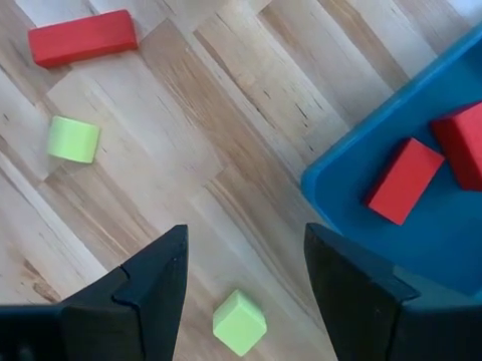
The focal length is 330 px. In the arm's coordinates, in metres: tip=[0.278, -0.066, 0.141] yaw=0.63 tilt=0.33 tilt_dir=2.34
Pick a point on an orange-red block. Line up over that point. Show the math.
Orange-red block: at (412, 169)
Where the gripper would land: (242, 198)
Gap right in the picture ≈ 0.125 m
Gap up in the picture ≈ 0.022 m
Picture right, in the arm's axes = (cos(yaw), sin(yaw)) = (cos(0.63), sin(0.63)) = (0.808, 0.589)
Picture up, in the arm's axes = (-sin(yaw), cos(yaw)) = (-0.589, 0.808)
Move = gap right × picture right + gap up × picture up = 0.125 × (0.808, 0.589) + 0.022 × (-0.589, 0.808) = (0.088, 0.091) m
New position = tip + move = (0.278, -0.066) + (0.088, 0.091) = (0.366, 0.025) m
Length of the move = √(0.088² + 0.091²) = 0.127 m
Lined up already (within 0.02 m)? 0.127 ≥ 0.02, so no
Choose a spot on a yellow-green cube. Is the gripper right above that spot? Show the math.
Yellow-green cube: at (238, 316)
Where the gripper would land: (242, 198)
Gap right in the picture ≈ -0.004 m
Gap up in the picture ≈ -0.084 m
Picture right, in the arm's axes = (cos(yaw), sin(yaw)) = (cos(0.63), sin(0.63)) = (0.808, 0.589)
Picture up, in the arm's axes = (-sin(yaw), cos(yaw)) = (-0.589, 0.808)
Move = gap right × picture right + gap up × picture up = -0.004 × (0.808, 0.589) + (-0.084) × (-0.589, 0.808) = (0.046, -0.070) m
New position = tip + move = (0.278, -0.066) + (0.046, -0.070) = (0.324, -0.136) m
Length of the move = √(0.046² + (-0.070)²) = 0.084 m
Lined up (within 0.02 m)? 0.084 ≥ 0.02, so no
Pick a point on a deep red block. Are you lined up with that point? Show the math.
Deep red block: at (82, 39)
Where the gripper would land: (242, 198)
Gap right in the picture ≈ -0.120 m
Gap up in the picture ≈ 0.119 m
Picture right, in the arm's axes = (cos(yaw), sin(yaw)) = (cos(0.63), sin(0.63)) = (0.808, 0.589)
Picture up, in the arm's axes = (-sin(yaw), cos(yaw)) = (-0.589, 0.808)
Move = gap right × picture right + gap up × picture up = -0.120 × (0.808, 0.589) + 0.119 × (-0.589, 0.808) = (-0.167, 0.025) m
New position = tip + move = (0.278, -0.066) + (-0.167, 0.025) = (0.111, -0.041) m
Length of the move = √((-0.167)² + 0.025²) = 0.169 m
Lined up (within 0.02 m)? 0.169 ≥ 0.02, so no
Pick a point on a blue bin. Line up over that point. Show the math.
Blue bin: at (461, 242)
Where the gripper would land: (242, 198)
Gap right in the picture ≈ 0.178 m
Gap up in the picture ≈ -0.037 m
Picture right, in the arm's axes = (cos(yaw), sin(yaw)) = (cos(0.63), sin(0.63)) = (0.808, 0.589)
Picture up, in the arm's axes = (-sin(yaw), cos(yaw)) = (-0.589, 0.808)
Move = gap right × picture right + gap up × picture up = 0.178 × (0.808, 0.589) + (-0.037) × (-0.589, 0.808) = (0.166, 0.075) m
New position = tip + move = (0.278, -0.066) + (0.166, 0.075) = (0.444, 0.009) m
Length of the move = √(0.166² + 0.075²) = 0.182 m
Lined up already (within 0.02 m)? 0.182 ≥ 0.02, so no
